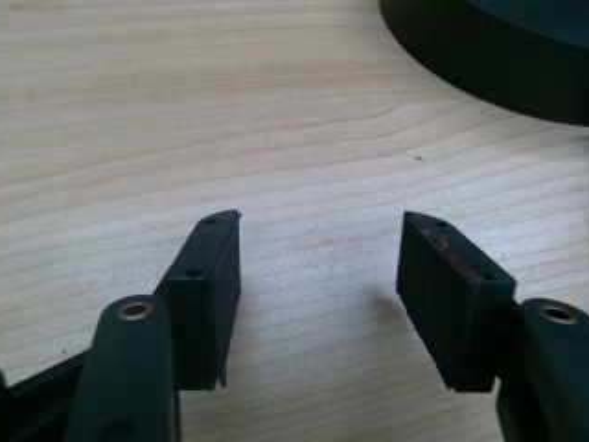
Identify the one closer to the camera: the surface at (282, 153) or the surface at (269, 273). The surface at (269, 273) is nearer the lens.
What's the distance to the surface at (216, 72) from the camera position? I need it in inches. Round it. Estimated at 6 inches.
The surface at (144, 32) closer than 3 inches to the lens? no
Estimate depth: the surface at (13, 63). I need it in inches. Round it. It's 6 inches away.
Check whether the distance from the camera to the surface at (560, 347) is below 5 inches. yes
